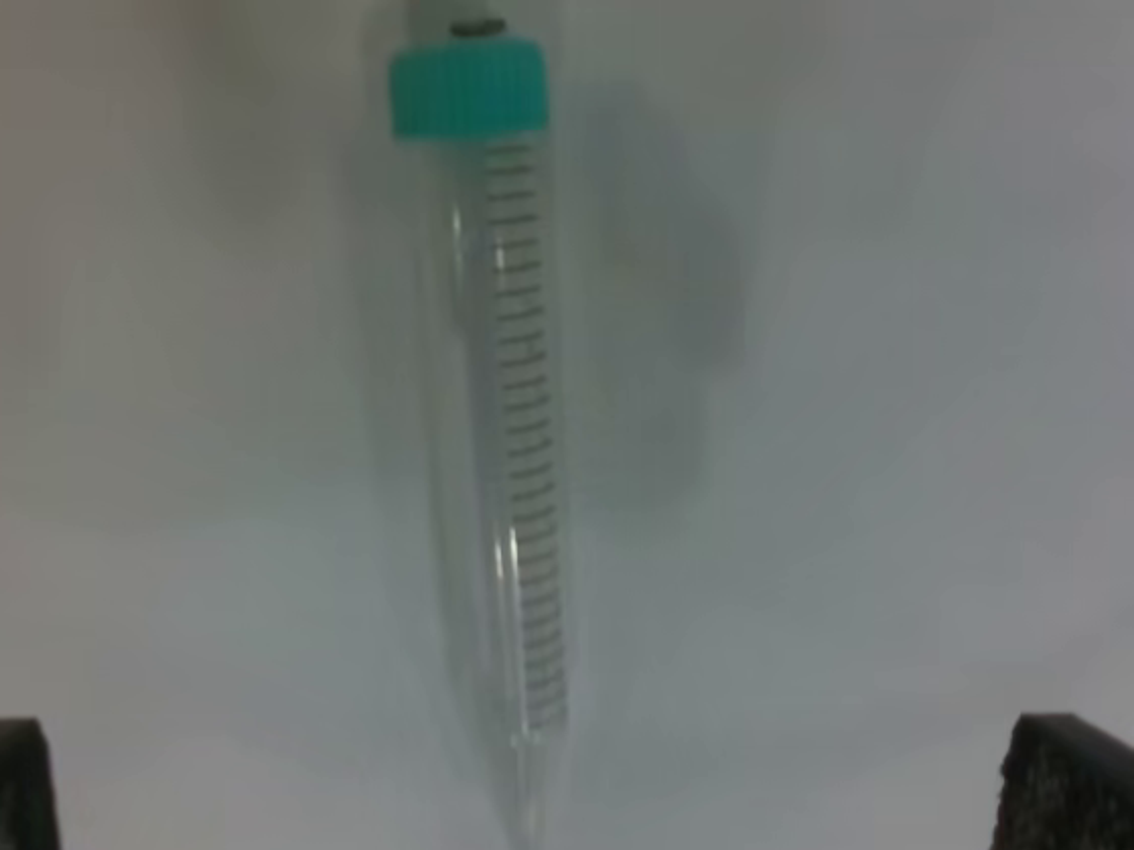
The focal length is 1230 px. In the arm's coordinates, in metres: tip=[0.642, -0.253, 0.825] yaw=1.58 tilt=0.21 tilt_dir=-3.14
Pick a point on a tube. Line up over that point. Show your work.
Tube: pixel (495, 467)
Going straight down, the gripper lands at: (487, 583)
Gap right in the image ≈ 0.001 m
Gap up in the image ≈ 0.019 m
Image right, in the arm's axes = (cos(yaw), sin(yaw)) = (cos(1.58), sin(1.58)) = (-0.009, 1.000)
Image up, in the arm's axes = (-sin(yaw), cos(yaw)) = (-1.000, -0.009)
Move = gap right · image right + gap up · image up = 0.001 · (-0.009, 1.000) + 0.019 · (-1.000, -0.009) = (-0.019, 0.001) m
New position = tip + move = (0.642, -0.253) + (-0.019, 0.001) = (0.623, -0.252) m
Distance to move = √((-0.019)² + 0.001²) = 0.019 m
Lined up before moving (within 0.02 m)? 0.019 < 0.02, so yes
